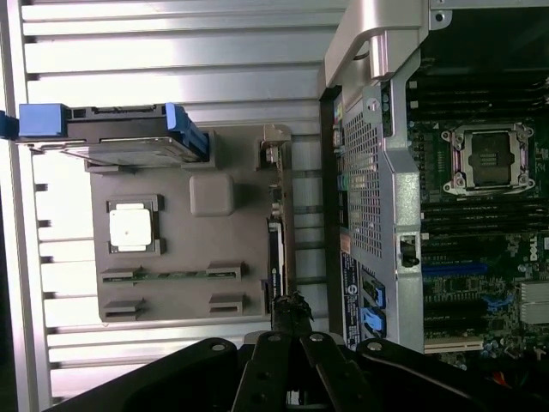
For this image, determine the depth of the surface at (331,116). Answer: I'd say 35.5 centimetres.
The surface at (285,164) is how far from the surface at (457,347)? Answer: roughly 26.9 centimetres
Where in the image do you see the computer case, and how far from the camera (in cm)? Answer: (395,215), 21.0 centimetres
